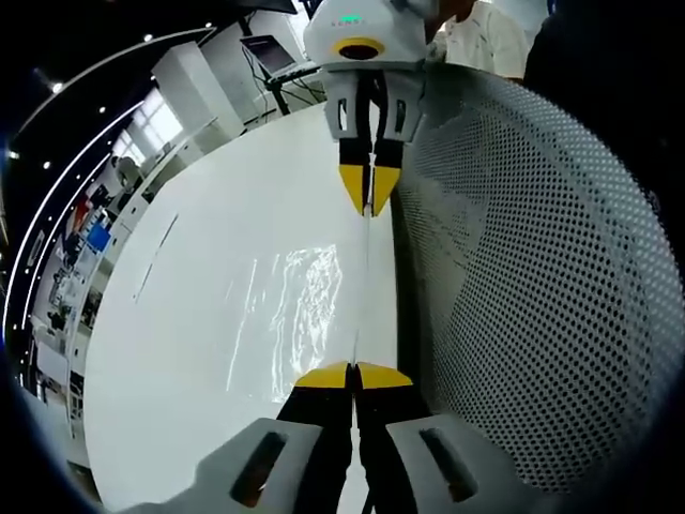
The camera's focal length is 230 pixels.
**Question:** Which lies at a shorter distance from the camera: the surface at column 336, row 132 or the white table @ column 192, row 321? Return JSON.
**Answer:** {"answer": "surface at column 336, row 132"}

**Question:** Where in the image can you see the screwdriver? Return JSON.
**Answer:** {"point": null}

